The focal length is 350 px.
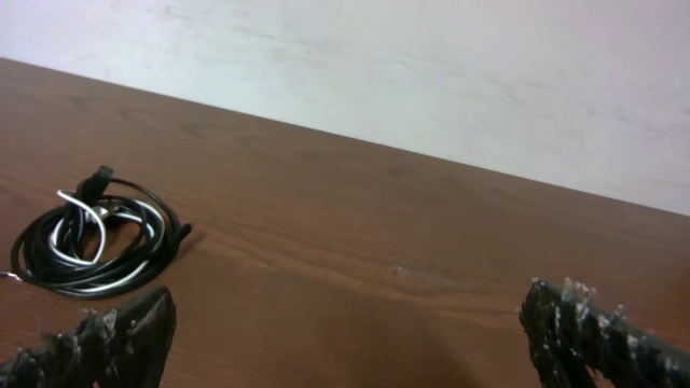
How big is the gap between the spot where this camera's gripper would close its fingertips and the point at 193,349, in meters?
0.203

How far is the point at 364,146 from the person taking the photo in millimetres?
599

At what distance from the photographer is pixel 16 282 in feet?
0.888

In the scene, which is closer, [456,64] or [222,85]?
[456,64]

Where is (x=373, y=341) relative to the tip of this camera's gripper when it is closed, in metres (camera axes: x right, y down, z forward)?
(0.026, 0.084, 0.185)

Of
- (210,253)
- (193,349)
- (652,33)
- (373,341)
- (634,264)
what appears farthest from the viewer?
(652,33)

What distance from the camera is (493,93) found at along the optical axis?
1.776 ft

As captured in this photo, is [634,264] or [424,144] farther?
[424,144]

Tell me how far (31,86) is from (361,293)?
2.160 ft

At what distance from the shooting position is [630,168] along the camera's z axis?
1.837ft

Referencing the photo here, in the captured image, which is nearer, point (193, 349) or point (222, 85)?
point (193, 349)

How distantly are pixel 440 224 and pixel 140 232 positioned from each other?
32.8cm

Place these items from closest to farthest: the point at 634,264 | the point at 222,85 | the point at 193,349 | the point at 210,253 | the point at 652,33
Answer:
the point at 193,349
the point at 210,253
the point at 634,264
the point at 652,33
the point at 222,85

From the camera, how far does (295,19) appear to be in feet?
1.769

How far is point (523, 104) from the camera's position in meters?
0.541

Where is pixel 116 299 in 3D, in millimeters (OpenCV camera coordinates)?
(-177, 84, 273)

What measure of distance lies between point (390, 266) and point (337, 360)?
0.120 metres

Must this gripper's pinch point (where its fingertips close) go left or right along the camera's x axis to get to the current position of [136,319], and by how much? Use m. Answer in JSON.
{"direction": "left", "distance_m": 0.048}

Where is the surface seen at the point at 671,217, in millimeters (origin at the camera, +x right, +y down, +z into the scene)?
(535, 40, 563)

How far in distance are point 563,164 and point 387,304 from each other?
0.444 meters

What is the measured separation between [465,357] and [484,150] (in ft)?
1.298

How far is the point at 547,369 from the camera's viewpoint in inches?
3.17

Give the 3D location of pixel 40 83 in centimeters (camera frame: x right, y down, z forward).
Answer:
(-52.0, -18.8, 59.8)

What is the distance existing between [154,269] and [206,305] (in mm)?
57

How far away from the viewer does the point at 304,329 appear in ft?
0.916

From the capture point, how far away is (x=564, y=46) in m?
0.493

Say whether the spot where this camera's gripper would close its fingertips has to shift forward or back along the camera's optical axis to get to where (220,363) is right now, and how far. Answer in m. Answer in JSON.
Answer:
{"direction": "forward", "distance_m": 0.150}
